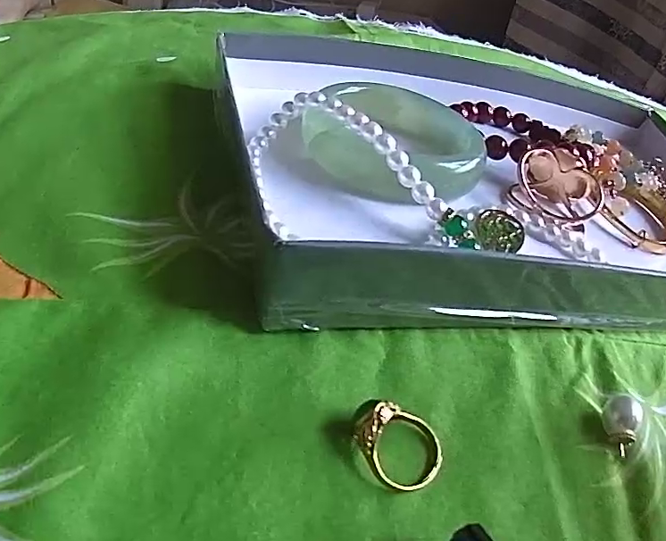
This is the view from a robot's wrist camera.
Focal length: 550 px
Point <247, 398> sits 136 mm from the camera.
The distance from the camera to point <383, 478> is 125 mm.
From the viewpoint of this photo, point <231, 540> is 108 mm away.
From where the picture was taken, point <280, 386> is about 141 mm away.
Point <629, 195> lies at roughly 276 mm from the camera.
